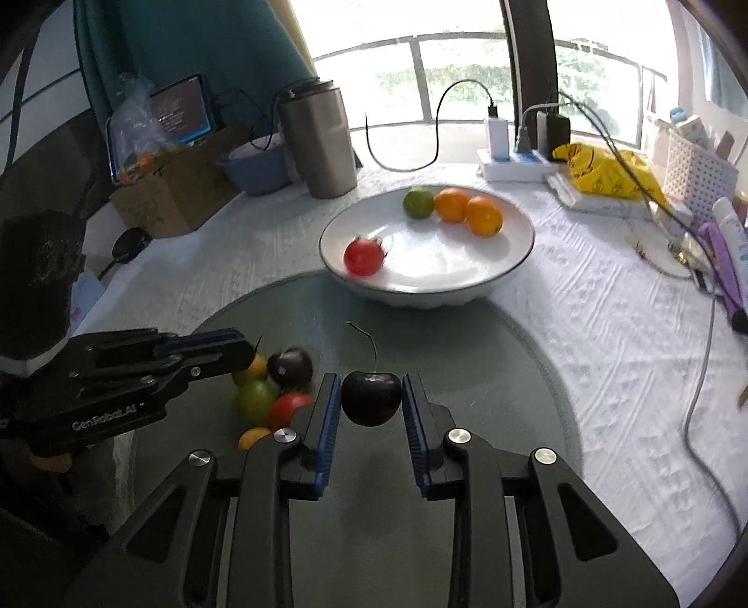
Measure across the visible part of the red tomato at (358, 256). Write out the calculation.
True size: about 3.1 cm
Edges: (343, 255), (383, 260)
Size in pixels = sqrt((383 - 343)^2 + (260 - 255)^2) = 40 px
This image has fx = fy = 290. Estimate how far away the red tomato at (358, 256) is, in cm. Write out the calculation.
Depth = focal length * true size / size in pixels = 290 * 3.1 / 40 = 22.5 cm
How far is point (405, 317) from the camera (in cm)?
20.0
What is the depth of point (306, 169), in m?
0.36
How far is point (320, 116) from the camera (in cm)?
29.7
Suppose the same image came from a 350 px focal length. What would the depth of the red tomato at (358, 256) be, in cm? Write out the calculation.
Depth = focal length * true size / size in pixels = 350 * 3.1 / 40 = 27.1 cm
